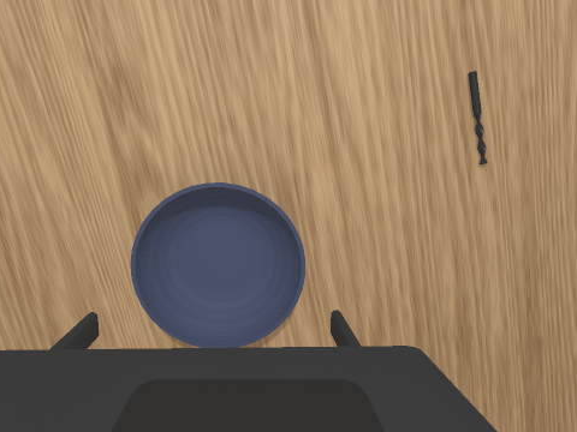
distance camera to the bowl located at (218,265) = 24.4 cm.
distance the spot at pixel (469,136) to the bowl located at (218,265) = 20.6 cm.
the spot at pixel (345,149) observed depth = 24.4 cm.
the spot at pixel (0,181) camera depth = 21.8 cm.
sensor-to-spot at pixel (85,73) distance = 21.3 cm.
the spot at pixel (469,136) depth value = 25.4 cm.
